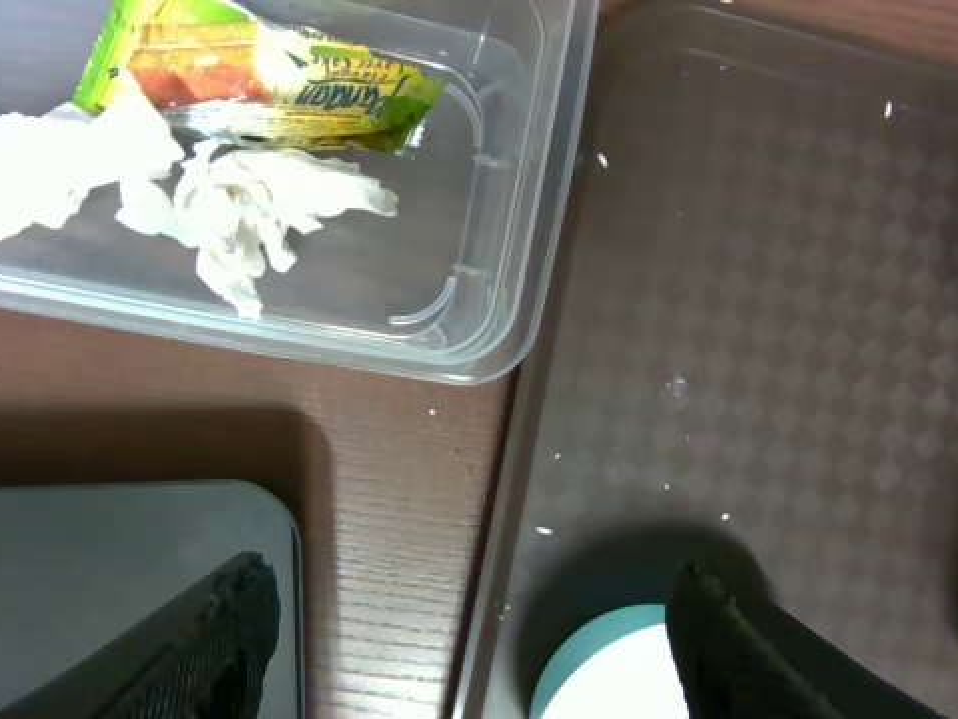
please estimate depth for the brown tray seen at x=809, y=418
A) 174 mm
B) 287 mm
B

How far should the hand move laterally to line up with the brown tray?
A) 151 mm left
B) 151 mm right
B

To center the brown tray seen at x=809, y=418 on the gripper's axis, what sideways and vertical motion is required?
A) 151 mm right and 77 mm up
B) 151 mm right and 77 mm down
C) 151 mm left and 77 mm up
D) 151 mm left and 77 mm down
B

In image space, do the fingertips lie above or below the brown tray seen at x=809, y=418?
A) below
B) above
A

